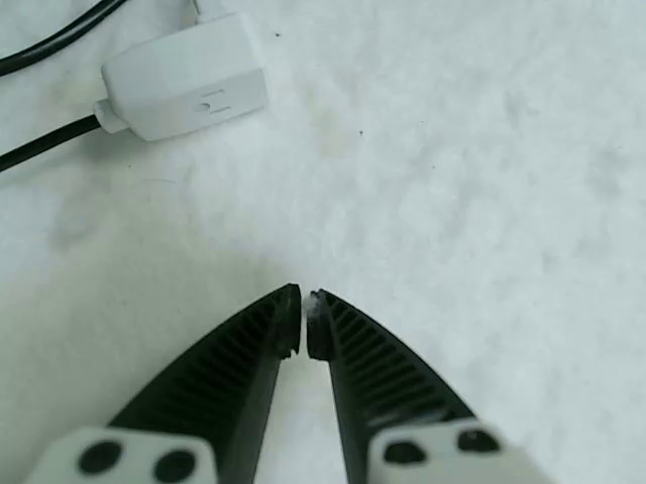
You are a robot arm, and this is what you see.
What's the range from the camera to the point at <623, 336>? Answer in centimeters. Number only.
15.6
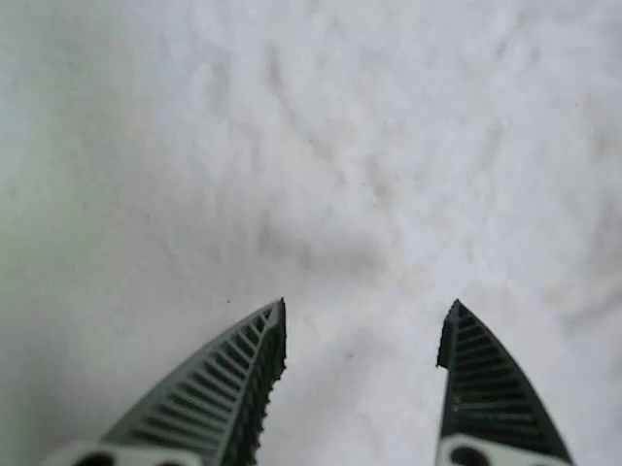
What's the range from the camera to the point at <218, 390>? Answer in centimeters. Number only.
9.1
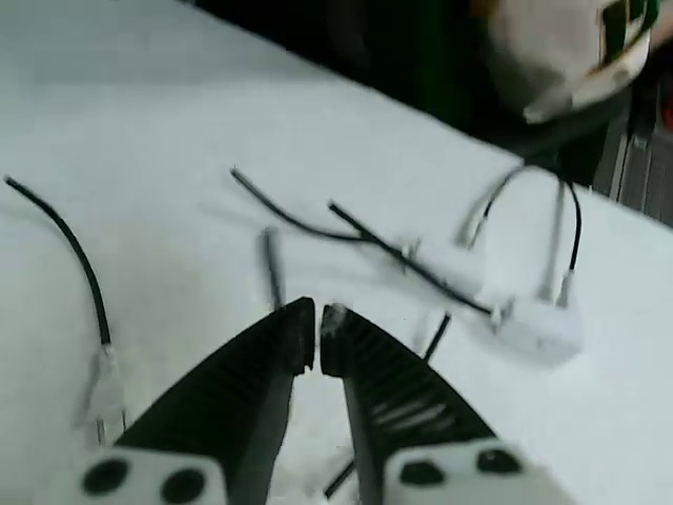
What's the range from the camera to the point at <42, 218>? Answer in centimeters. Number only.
31.6
